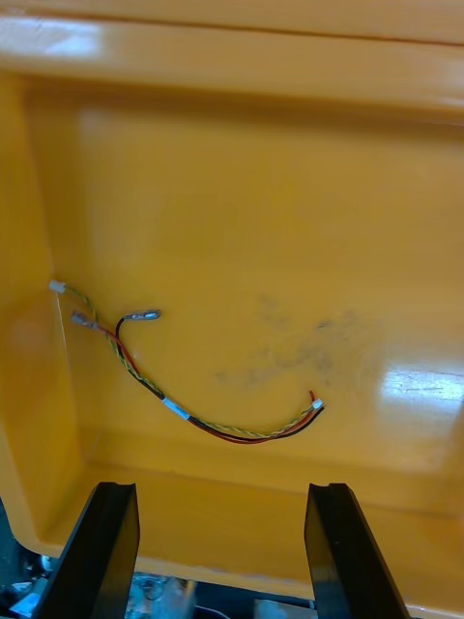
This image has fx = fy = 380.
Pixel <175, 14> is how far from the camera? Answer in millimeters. Depth: 105 millimeters.
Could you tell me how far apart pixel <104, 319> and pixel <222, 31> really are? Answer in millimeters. About 172 millimeters apart.
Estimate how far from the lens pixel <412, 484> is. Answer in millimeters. 281 millimeters or so.
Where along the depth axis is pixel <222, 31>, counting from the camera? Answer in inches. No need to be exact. Around 4 inches.
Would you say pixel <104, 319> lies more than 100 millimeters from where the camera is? Yes
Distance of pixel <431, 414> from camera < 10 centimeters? No
